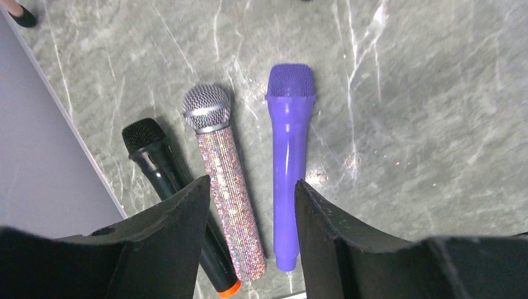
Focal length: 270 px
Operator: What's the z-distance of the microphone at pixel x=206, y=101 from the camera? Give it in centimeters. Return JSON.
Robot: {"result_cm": 26.8}
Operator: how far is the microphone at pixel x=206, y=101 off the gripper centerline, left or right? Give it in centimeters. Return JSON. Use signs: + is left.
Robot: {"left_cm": 5.2}
